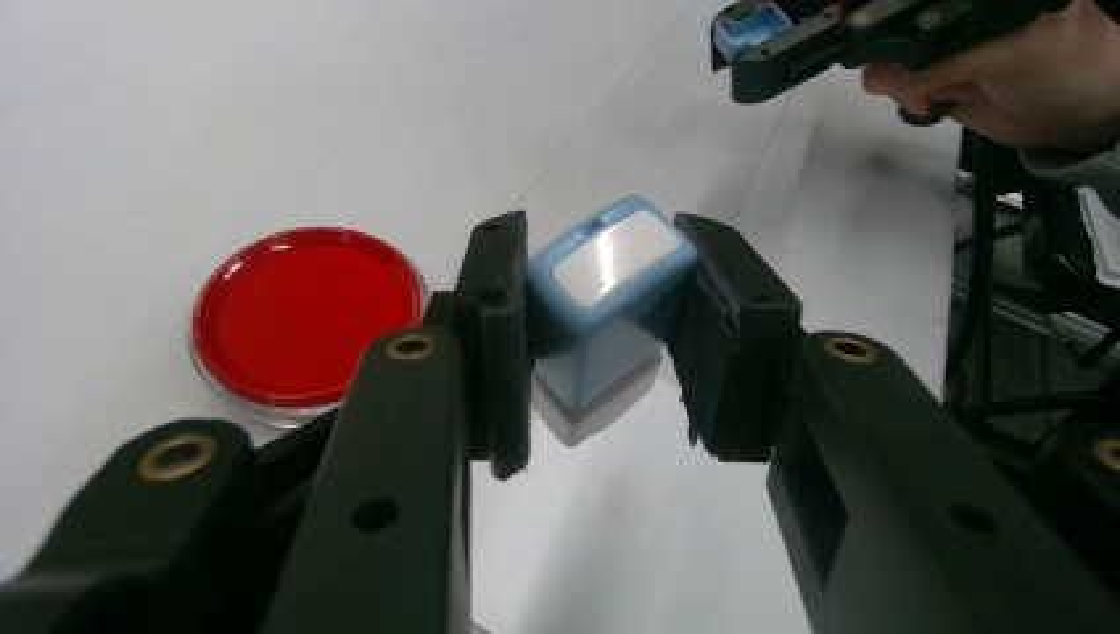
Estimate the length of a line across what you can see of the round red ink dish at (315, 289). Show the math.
Actual size ≈ 7.6 cm
Edge pixels: (221, 395), (372, 239)
Size in pixels = √((372 − 221)² + (395 − 239)²) = 217 px
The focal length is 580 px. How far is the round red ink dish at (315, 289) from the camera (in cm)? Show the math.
Depth = focal length × actual size / size in pixels = 580 × 7.6 / 217 = 20.3 cm
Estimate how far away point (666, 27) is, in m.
0.385
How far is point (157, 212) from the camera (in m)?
0.230
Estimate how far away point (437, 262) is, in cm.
23.7
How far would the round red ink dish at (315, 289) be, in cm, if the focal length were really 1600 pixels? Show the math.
Depth = focal length × actual size / size in pixels = 1600 × 7.6 / 217 = 56.0 cm
